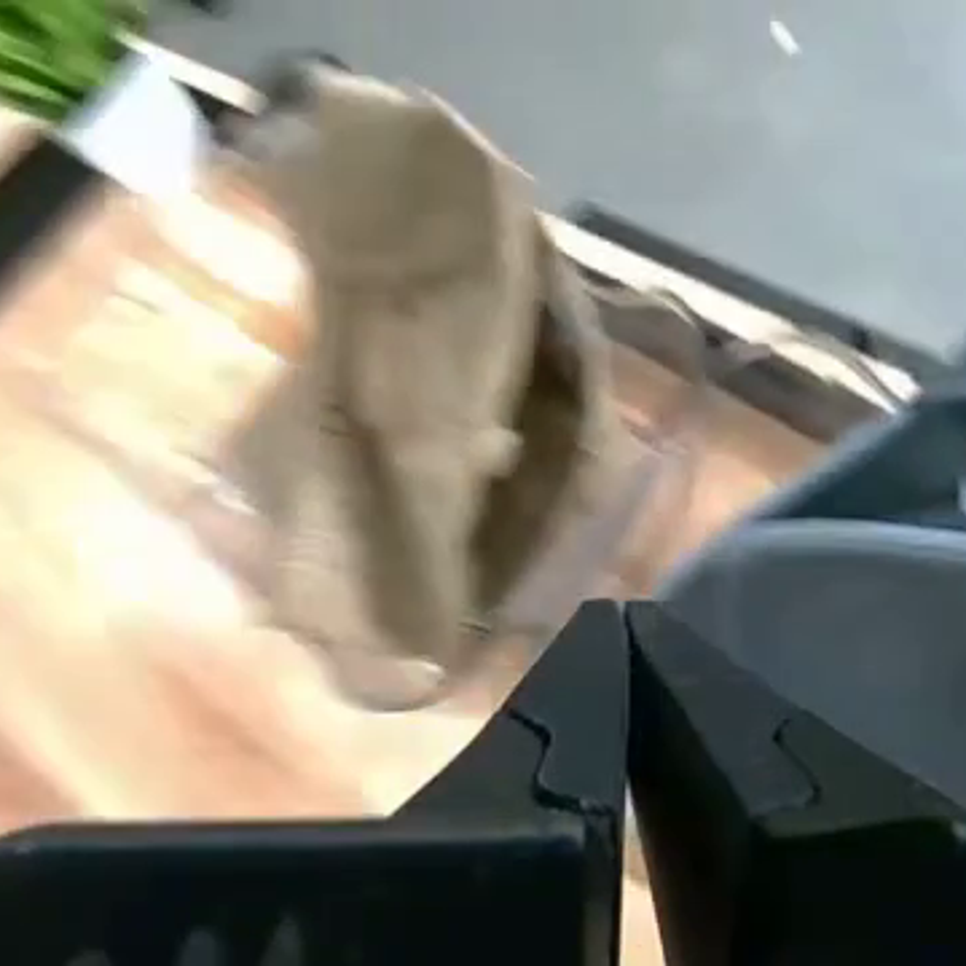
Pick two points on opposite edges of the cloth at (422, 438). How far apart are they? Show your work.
Real span ≈ 18.4 cm
Endpoints: (420, 701), (425, 95)
Apparent span = √((425 − 420)² + (701 − 95)²) = 606 px
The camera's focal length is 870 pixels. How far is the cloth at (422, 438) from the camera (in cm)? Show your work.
Distance from the camera = focal length × real span / apparent span = 870 × 18.4 / 606 = 26.4 cm
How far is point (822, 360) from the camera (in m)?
0.37
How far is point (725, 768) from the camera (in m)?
0.06
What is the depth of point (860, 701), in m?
0.26
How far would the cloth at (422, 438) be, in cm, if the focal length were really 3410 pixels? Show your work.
Distance from the camera = focal length × real span / apparent span = 3410 × 18.4 / 606 = 103.5 cm
